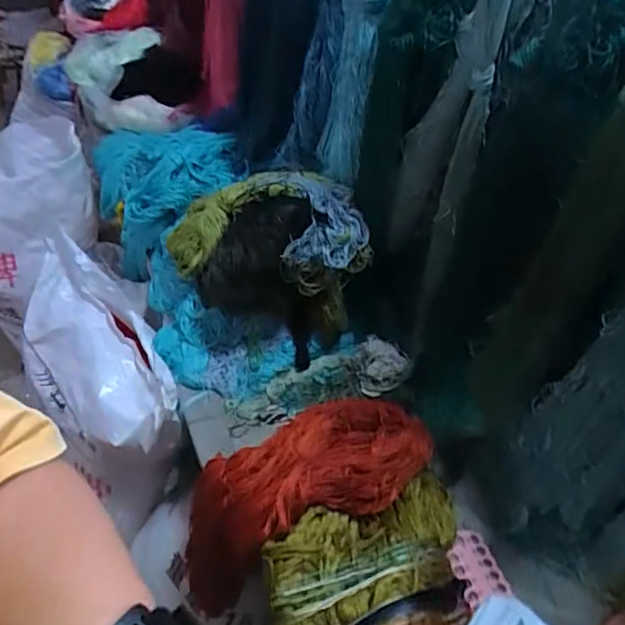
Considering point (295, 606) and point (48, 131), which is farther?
point (48, 131)

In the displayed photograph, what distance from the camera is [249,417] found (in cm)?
81.3

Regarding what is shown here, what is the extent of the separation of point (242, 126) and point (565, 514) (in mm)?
822

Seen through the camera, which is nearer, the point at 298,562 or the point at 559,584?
the point at 298,562

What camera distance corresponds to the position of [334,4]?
722mm

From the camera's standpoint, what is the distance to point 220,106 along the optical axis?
1.112 metres

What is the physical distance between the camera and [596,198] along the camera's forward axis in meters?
0.512

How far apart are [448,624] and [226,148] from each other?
80.2 cm

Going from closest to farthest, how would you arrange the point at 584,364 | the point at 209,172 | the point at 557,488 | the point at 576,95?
the point at 576,95, the point at 584,364, the point at 557,488, the point at 209,172

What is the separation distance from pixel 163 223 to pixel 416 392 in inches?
20.57

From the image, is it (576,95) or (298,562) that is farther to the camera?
(298,562)

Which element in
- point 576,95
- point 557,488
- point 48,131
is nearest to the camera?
point 576,95

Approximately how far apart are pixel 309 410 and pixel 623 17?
1.873ft

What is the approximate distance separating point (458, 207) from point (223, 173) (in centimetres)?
47.8

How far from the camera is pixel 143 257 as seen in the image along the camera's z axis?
1041 mm

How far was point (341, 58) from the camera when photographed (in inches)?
28.29

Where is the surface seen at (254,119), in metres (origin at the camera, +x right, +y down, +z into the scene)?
(-0.112, -0.367, 1.015)

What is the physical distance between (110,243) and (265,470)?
85.1 cm

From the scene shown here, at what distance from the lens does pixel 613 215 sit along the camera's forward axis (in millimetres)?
513

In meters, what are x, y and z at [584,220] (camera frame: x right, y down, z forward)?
(0.253, -0.087, 0.528)

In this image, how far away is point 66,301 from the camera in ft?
3.086

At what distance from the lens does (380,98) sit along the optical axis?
70.9 centimetres

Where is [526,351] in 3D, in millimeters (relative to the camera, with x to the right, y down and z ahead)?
(241, 44, 643)
